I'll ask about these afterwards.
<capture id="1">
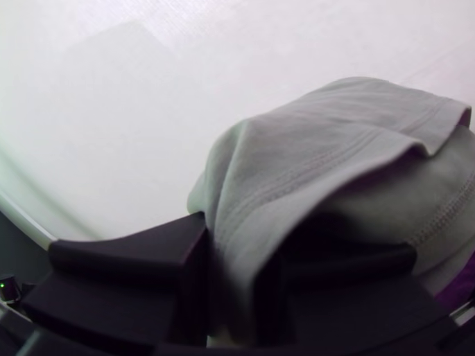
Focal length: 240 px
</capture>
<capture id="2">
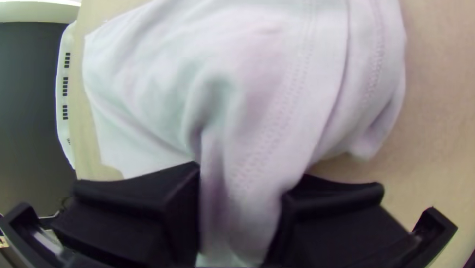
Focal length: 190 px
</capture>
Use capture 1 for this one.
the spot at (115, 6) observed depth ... 22.8 centimeters
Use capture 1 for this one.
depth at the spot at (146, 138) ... 40.2 centimeters
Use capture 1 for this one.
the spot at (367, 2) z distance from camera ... 19.0 centimeters
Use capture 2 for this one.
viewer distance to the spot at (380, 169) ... 8.9 centimeters
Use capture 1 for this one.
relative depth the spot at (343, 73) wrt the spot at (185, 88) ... -5.2 centimeters
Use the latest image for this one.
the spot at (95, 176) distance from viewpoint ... 33.5 centimeters
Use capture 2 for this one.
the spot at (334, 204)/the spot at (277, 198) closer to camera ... the spot at (334, 204)
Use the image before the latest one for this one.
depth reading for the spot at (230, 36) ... 25.5 centimeters
